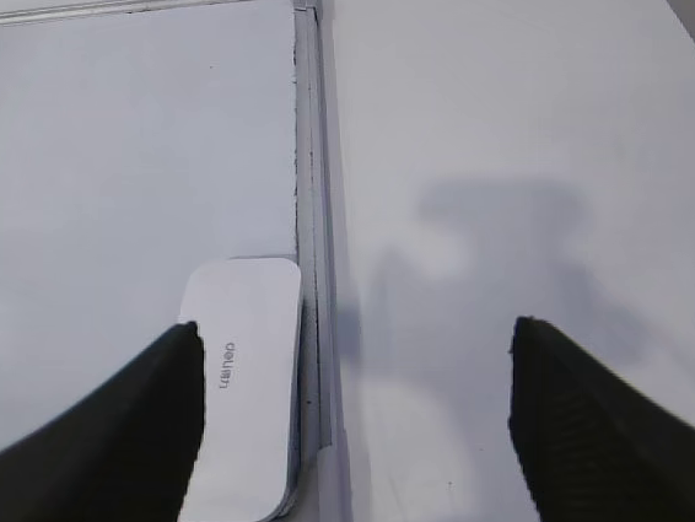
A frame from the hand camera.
> Depth-wise, which is further back, the spot at pixel (661, 194) or the eraser @ (248, 385)?
spot at pixel (661, 194)
> Depth-wise, which is further back, the spot at pixel (109, 391) or the spot at pixel (297, 186)?
spot at pixel (297, 186)
> Depth-wise, which is further back, the spot at pixel (375, 54) or the spot at pixel (569, 299)?
spot at pixel (375, 54)
> Depth-wise, which is further back, the spot at pixel (591, 383) or the spot at pixel (119, 97)?
spot at pixel (119, 97)
> need distance the spot at pixel (297, 186) to the eraser @ (248, 385)
Use inches. No need to be exact. Just the number.
6
